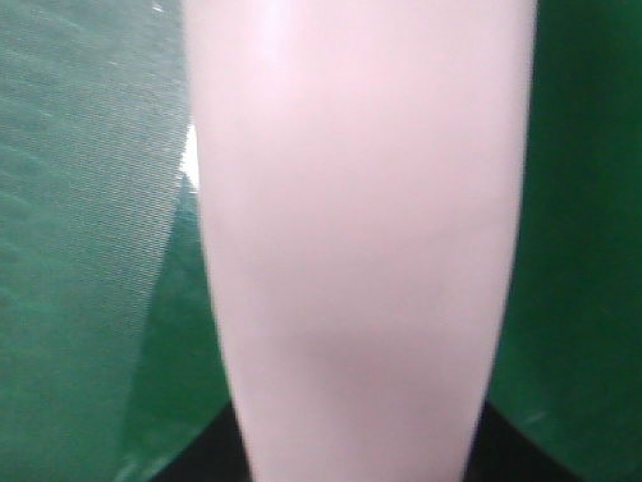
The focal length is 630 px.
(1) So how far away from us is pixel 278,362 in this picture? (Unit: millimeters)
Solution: 76 mm.
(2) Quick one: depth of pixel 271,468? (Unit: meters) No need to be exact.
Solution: 0.08 m.
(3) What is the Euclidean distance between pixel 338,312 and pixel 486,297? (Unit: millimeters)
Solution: 19 mm.
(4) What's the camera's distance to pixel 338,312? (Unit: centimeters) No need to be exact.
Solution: 7 cm.
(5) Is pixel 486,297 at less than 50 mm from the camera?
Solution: No.
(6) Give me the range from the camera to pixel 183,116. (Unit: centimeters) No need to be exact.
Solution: 26 cm.
